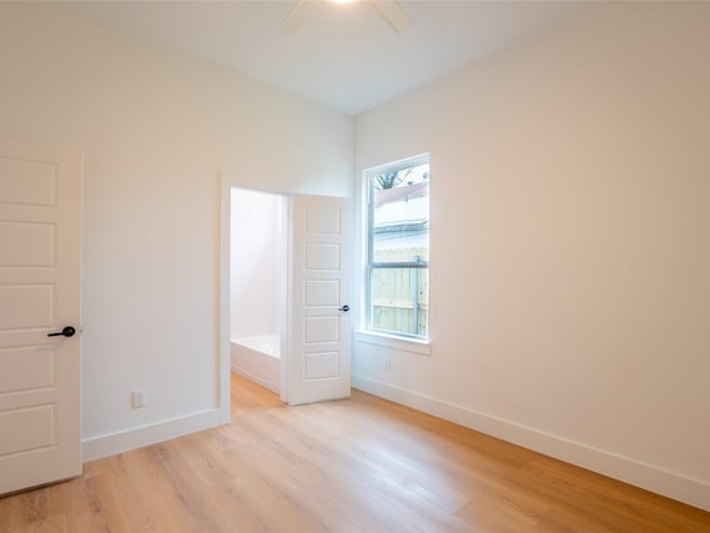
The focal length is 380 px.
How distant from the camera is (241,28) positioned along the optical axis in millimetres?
2730

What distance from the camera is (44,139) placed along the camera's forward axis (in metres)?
2.41

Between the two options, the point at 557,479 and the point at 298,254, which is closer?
the point at 557,479

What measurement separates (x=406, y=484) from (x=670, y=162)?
8.21ft

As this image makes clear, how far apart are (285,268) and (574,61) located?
2903mm

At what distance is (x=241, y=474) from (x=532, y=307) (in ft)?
7.72

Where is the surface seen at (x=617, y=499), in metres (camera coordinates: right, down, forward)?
(1.51, 1.35, 2.25)

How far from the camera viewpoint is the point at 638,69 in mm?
2447

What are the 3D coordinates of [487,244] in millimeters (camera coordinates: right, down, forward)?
(1084, -184, 3170)

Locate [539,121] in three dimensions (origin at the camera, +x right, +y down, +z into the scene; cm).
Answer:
(137, -108, 289)

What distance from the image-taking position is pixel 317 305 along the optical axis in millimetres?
3816

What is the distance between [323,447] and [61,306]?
6.54 ft

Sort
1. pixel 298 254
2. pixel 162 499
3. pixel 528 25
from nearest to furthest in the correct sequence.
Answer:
pixel 162 499
pixel 528 25
pixel 298 254

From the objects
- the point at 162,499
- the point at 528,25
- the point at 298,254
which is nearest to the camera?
the point at 162,499

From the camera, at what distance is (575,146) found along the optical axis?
8.87 ft

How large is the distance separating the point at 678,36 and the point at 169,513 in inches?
156

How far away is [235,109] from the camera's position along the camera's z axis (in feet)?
10.9

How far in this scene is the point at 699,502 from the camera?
2197 mm

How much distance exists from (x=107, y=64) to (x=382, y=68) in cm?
214

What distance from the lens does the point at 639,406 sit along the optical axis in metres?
2.43

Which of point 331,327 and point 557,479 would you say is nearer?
point 557,479

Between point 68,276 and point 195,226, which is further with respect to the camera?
point 195,226

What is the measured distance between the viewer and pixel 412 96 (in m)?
3.75
